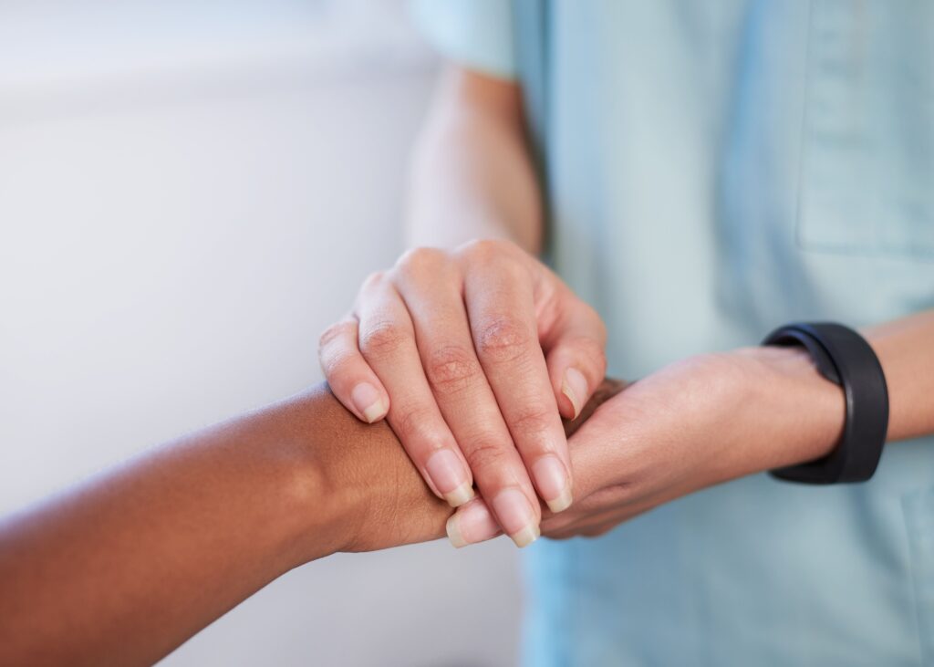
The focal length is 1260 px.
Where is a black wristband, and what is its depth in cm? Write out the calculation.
Position in the image: (859, 395)
Opposite edges: (833, 324), (854, 481)
Size in the image = √((854 - 833)² + (481 - 324)²) = 158 px
Real size ≈ 5.6 cm
Depth = focal length × real size / size in the image = 1260 × 5.6 / 158 = 44.7 cm
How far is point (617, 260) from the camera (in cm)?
53.7
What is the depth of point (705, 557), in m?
0.529
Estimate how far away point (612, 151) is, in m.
0.530
